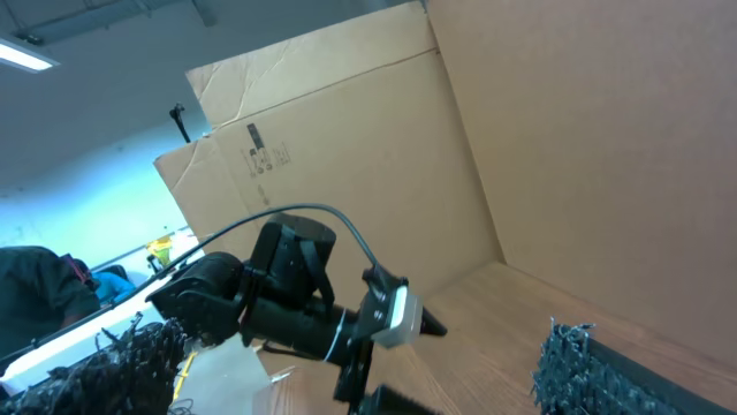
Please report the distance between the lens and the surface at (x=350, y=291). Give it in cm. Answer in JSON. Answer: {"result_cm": 110.3}
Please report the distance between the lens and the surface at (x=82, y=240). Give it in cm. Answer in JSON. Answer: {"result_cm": 405.8}
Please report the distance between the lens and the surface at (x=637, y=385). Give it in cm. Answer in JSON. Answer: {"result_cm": 6.6}
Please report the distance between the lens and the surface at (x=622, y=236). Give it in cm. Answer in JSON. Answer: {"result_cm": 64.3}
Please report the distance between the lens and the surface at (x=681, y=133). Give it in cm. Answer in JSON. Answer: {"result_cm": 47.7}
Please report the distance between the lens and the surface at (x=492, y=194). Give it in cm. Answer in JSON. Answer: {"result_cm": 107.5}
